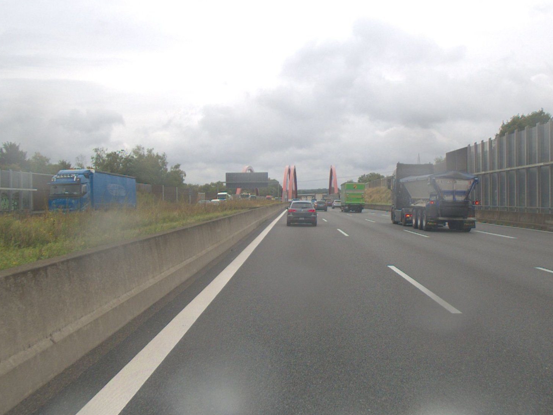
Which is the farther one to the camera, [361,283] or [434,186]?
[434,186]

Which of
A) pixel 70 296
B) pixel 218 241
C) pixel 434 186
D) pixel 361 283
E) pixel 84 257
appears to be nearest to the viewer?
pixel 70 296

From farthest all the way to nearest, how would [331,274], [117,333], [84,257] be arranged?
[331,274], [117,333], [84,257]

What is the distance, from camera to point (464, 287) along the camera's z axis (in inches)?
424

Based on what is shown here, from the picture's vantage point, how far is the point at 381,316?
8.03 meters

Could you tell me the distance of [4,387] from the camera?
14.5 ft

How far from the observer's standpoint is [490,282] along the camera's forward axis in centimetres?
1122

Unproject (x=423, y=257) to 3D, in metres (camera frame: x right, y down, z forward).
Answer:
(3.92, 1.26, 16.10)

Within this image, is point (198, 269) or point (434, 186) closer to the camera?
point (198, 269)

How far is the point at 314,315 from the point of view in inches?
319

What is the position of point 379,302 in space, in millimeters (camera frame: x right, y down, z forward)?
(1541, 1354, 9104)

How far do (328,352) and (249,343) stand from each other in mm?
870

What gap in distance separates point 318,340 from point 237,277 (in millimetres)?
5549

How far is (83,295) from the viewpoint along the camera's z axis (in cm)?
631

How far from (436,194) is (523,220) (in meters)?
11.8

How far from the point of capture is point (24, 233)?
945 centimetres

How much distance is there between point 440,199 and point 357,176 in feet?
162

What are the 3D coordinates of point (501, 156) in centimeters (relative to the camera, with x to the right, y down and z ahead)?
(1765, -381, 4707)

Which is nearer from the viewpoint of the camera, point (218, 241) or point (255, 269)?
point (255, 269)

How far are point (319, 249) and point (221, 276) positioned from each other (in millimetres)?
6820

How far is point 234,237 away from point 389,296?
11.5 metres

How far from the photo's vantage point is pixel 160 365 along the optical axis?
18.9 feet

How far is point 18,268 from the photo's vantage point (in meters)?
5.43
